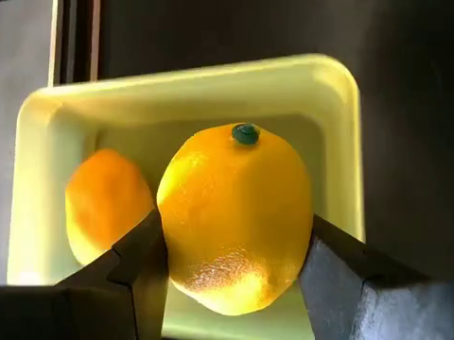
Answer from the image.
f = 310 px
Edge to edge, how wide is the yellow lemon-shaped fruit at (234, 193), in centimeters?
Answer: 4.2 cm
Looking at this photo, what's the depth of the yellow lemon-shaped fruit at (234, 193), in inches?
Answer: 3.1 in
